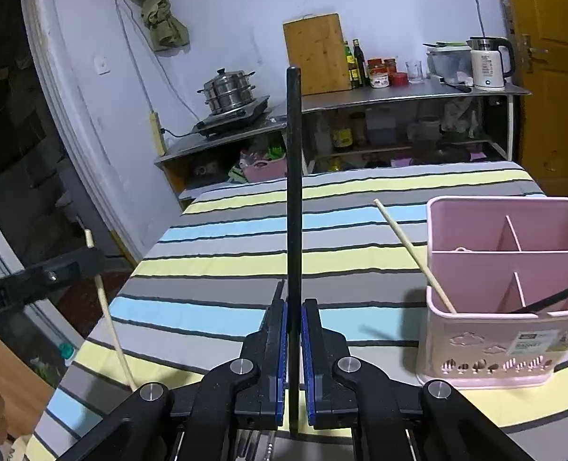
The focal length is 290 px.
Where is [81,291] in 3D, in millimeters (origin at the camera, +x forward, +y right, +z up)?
(1857, -1600, -472)

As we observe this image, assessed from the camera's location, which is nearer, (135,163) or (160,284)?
(160,284)

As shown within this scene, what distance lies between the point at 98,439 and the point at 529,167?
67.82 inches

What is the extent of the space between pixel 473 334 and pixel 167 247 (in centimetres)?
54.2

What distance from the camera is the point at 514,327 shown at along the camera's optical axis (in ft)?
0.458

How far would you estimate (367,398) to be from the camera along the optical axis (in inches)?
2.52

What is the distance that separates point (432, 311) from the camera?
0.166m

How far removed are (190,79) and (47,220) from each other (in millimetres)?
2397

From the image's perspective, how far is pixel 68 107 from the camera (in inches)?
37.65

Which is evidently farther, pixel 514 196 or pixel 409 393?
pixel 514 196

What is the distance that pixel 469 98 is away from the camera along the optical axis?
1183 millimetres

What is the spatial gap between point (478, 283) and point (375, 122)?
1.419 meters

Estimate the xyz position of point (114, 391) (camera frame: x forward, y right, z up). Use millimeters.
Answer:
(295, -229, -214)

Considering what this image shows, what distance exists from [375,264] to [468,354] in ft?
0.651

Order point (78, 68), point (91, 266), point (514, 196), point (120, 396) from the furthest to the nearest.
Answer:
point (78, 68) > point (514, 196) > point (120, 396) > point (91, 266)

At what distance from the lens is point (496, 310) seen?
0.619 ft

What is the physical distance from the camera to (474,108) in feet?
3.984

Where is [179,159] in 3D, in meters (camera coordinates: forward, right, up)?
(1.520, -0.586, 0.396)

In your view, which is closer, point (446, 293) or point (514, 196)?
point (446, 293)

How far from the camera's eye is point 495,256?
0.553 feet

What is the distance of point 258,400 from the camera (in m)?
0.068

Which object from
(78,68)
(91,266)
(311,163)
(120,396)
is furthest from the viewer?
(311,163)

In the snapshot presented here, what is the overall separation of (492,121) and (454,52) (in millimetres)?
449
